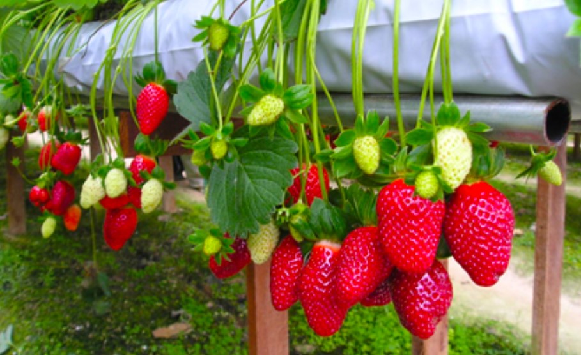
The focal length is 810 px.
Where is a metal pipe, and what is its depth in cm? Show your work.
Location: (481, 108)
Endpoints: (318, 103), (569, 122)
Size in pixels = √((569 - 318)² + (122 - 103)²) = 252 px
Physical size ≈ 15.6 cm
Distance = focal length × physical size / size in pixels = 810 × 15.6 / 252 = 50.1 cm
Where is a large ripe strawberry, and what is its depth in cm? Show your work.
Location: (479, 231)
Endpoints: (474, 182), (487, 285)
Size in pixels = √((487 - 474)² + (285 - 182)²) = 104 px
Physical size ≈ 6.3 cm
Distance = focal length × physical size / size in pixels = 810 × 6.3 / 104 = 49.1 cm
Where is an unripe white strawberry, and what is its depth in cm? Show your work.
Location: (453, 155)
Endpoints: (451, 127), (455, 189)
Size in pixels = √((455 - 451)² + (189 - 127)²) = 62 px
Physical size ≈ 3.6 cm
Distance = focal length × physical size / size in pixels = 810 × 3.6 / 62 = 47.0 cm
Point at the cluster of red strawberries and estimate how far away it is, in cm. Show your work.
Location: (388, 257)
Endpoints: (217, 275), (511, 229)
Size in pixels = √((511 - 217)² + (275 - 229)²) = 298 px
Physical size ≈ 19.1 cm
Distance = focal length × physical size / size in pixels = 810 × 19.1 / 298 = 51.9 cm
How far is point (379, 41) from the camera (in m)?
0.576
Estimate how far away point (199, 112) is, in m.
0.645
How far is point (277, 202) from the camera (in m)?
0.578
